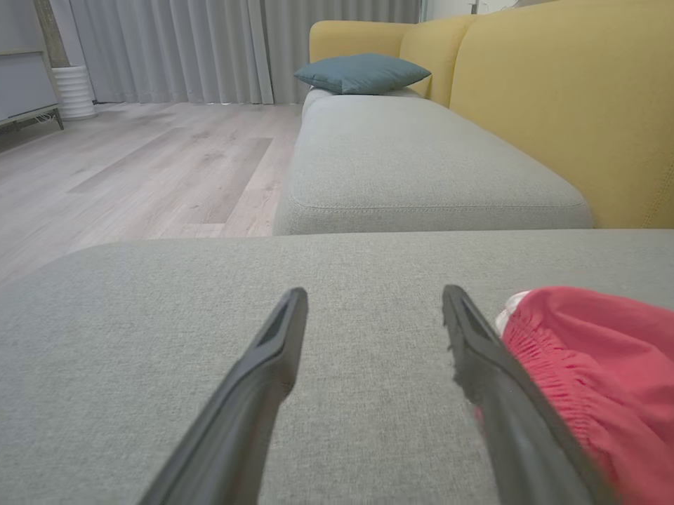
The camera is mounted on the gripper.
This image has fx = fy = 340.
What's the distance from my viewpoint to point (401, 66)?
157 centimetres

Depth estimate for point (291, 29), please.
319 centimetres

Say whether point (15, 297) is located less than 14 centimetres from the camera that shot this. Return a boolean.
false

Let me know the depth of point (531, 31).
84 centimetres

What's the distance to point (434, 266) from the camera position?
31 centimetres

